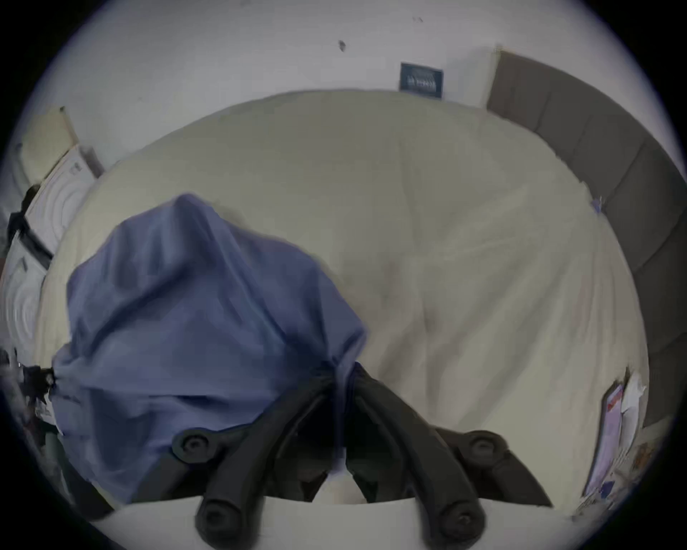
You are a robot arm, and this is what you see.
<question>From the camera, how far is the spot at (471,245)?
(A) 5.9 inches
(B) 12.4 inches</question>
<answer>(A)</answer>
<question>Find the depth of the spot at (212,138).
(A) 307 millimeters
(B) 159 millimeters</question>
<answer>(A)</answer>
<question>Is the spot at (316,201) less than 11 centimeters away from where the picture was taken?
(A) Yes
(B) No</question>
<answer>(B)</answer>
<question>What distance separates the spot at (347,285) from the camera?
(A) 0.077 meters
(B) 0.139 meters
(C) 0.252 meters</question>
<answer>(B)</answer>
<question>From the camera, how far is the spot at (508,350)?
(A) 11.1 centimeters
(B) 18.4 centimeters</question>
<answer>(A)</answer>
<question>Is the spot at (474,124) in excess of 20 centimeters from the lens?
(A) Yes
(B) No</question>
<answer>(A)</answer>
